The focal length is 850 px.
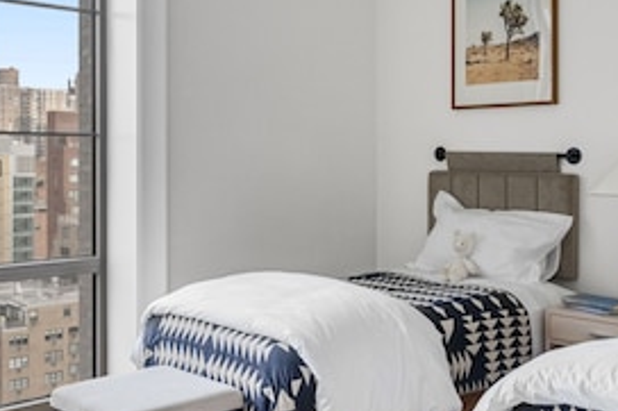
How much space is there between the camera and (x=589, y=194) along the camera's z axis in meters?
3.57

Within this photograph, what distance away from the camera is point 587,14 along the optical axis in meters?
3.75

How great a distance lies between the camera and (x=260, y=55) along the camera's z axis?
13.6 ft

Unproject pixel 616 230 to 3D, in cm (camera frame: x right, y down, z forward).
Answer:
(134, 11, 369)

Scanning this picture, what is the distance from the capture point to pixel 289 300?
2.83 m

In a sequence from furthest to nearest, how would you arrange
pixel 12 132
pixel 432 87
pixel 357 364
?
pixel 432 87 > pixel 12 132 > pixel 357 364

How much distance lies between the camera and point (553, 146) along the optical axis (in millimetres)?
3917

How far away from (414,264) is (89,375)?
156 centimetres

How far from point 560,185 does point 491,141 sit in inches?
18.5

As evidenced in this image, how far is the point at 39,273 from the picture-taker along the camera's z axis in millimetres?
3686

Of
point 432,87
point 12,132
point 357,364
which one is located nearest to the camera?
point 357,364

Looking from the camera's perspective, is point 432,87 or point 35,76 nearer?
point 35,76

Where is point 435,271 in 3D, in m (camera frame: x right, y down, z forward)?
(0.57, 0.29, 3.84)

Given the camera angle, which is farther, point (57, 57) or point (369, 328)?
point (57, 57)

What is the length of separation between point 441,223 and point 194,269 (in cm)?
117

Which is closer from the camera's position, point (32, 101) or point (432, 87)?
point (32, 101)

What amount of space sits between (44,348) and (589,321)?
2271 mm

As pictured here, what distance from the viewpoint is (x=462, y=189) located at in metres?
4.22

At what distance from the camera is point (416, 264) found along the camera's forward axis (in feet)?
13.1

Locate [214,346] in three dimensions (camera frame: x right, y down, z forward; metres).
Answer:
(-0.31, 0.46, 2.83)

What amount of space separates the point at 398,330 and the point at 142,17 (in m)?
1.83

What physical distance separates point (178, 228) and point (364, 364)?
1.48 m

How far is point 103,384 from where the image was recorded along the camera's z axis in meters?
2.66
